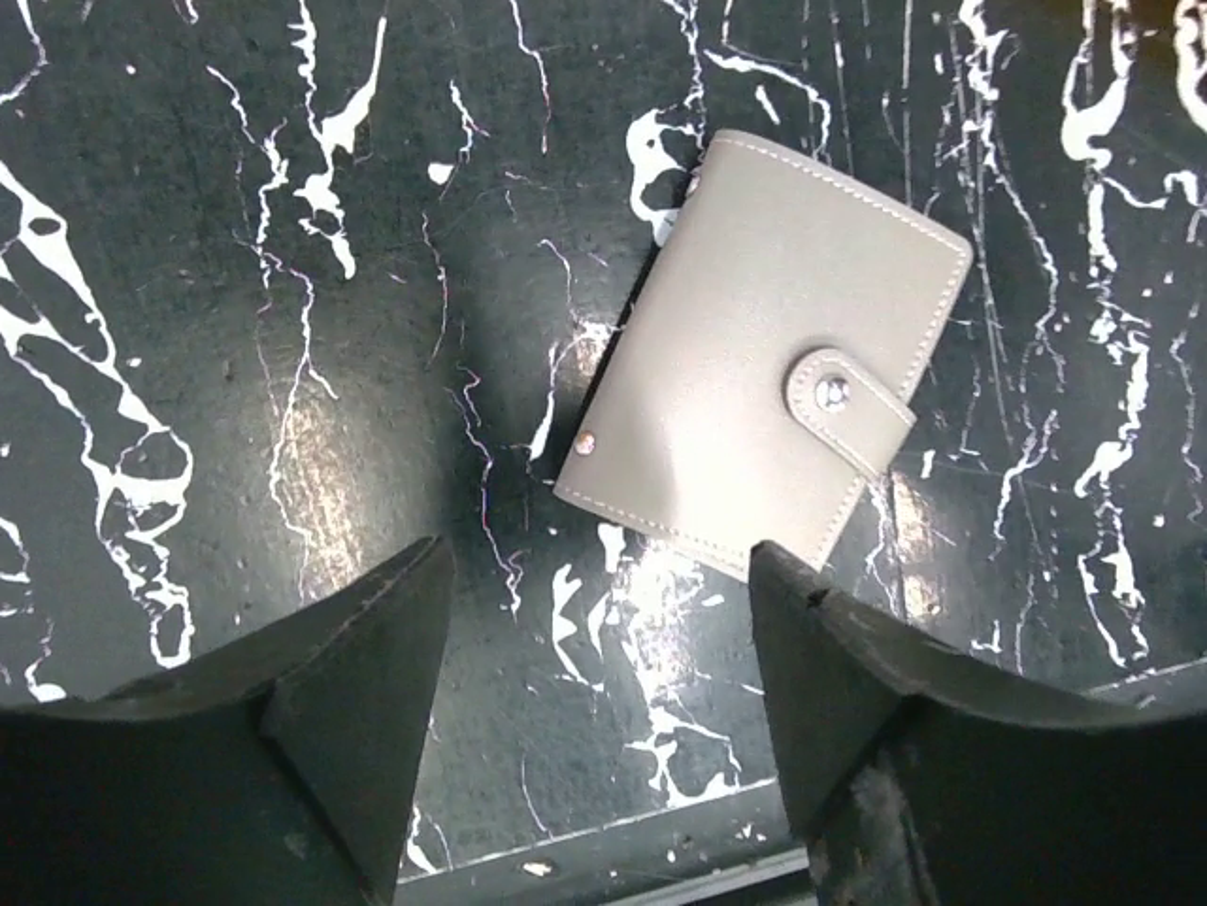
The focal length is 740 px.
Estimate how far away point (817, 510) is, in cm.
20.6
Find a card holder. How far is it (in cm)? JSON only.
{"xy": [747, 410], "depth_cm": 19.5}
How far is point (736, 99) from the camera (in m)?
0.20
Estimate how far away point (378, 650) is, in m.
0.10
